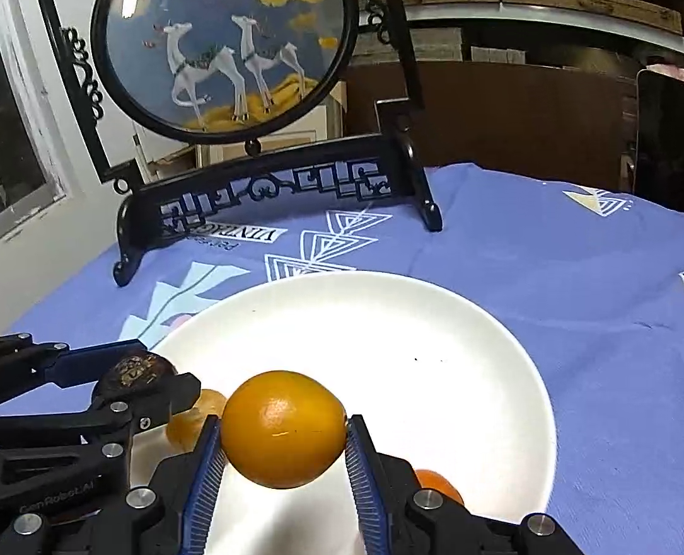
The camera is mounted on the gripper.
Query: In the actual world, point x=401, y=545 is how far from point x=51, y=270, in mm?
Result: About 1413 mm apart.
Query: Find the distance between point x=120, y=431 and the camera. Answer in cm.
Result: Roughly 11.0 cm from the viewpoint.
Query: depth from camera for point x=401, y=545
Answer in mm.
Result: The depth is 61 mm.
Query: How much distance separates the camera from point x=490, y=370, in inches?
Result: 8.5 in, roughly.
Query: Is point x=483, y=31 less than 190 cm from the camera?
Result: yes
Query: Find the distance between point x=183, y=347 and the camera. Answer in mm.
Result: The depth is 255 mm.
